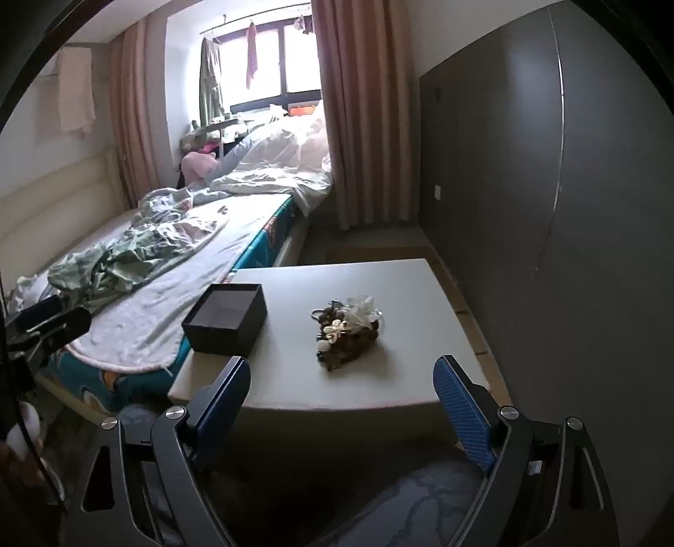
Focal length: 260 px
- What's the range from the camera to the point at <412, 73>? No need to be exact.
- The point at <412, 73> sits about 130 centimetres away.
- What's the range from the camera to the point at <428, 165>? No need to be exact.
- The point at <428, 165> sits about 154 centimetres away.
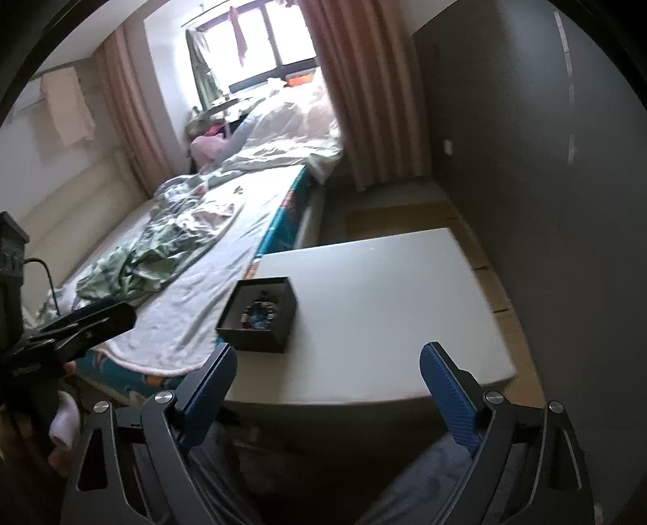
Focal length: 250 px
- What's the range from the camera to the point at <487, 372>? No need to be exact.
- The point at <487, 372> sits about 26 centimetres away.
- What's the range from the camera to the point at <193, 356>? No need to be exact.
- The point at <193, 356> sits about 40 centimetres away.
